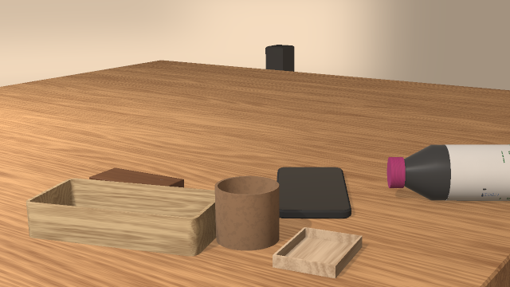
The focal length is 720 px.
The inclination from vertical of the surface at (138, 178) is 90°.
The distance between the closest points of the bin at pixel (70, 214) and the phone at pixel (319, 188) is 50 mm.
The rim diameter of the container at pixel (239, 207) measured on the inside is 49 mm.
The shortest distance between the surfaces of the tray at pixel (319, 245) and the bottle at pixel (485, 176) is 116 mm.
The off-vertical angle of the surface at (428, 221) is 90°.
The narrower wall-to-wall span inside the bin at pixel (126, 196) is 68 mm.
